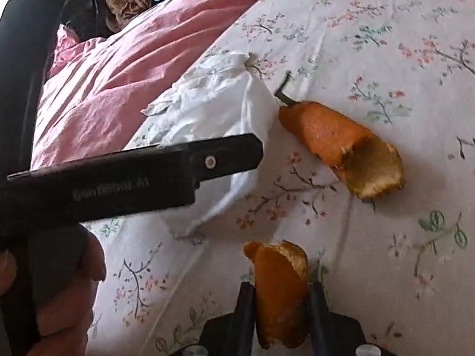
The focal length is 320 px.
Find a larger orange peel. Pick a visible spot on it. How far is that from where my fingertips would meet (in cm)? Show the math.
Where the fingertips would meet: at (284, 304), depth ≈ 12.9 cm
Larger orange peel: at (343, 148), depth ≈ 14.4 cm
Ahead = object depth − fingertip depth = 14.4 − 12.9 = 1.5 cm
Right of the fingertips ≈ 2.7 cm
Down from the fingertips ≈ -6.8 cm
Straight-line distance = √(ahead² + right² + down²) = √(1.5² + 2.7² + (-6.8)²) = 7.5 cm
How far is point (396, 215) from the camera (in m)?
0.137
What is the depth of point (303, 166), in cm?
17.7
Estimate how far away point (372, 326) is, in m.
0.116
